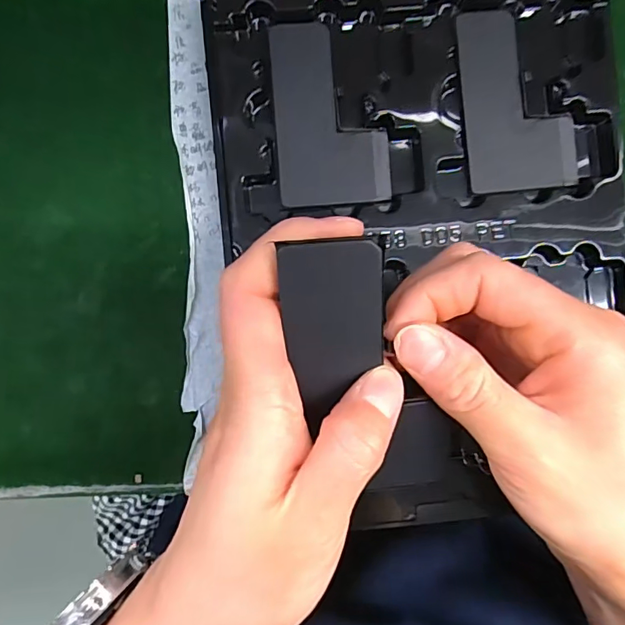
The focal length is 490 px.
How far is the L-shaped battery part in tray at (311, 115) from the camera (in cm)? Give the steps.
Opposite edges: (320, 24), (333, 206)
Actual size ≈ 9.6 cm
Size in the image = √((333 − 320)² + (206 − 24)²) = 182 px
Distance from the camera = focal length × actual size ÷ size in the image = 490 × 9.6 ÷ 182 = 25.8 cm
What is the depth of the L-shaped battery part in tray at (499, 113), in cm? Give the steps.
Opposite edges: (507, 11), (524, 190)
Actual size ≈ 9.5 cm
Size in the image = √((524 − 507)² + (190 − 11)²) = 180 px
Distance from the camera = focal length × actual size ÷ size in the image = 490 × 9.5 ÷ 180 = 25.9 cm
